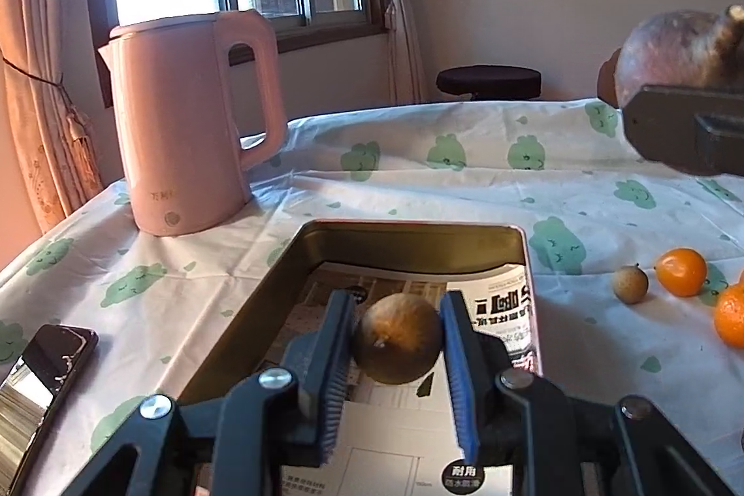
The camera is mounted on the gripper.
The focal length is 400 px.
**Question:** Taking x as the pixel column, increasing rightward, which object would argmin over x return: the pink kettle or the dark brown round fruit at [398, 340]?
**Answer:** the pink kettle

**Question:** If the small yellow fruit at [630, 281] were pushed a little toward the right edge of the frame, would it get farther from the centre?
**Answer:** yes

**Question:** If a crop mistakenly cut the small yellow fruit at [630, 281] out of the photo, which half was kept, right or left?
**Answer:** left

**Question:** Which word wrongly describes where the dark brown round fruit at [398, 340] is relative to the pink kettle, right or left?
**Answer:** left

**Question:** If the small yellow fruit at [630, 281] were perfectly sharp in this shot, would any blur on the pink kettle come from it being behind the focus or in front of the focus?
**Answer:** behind the focus

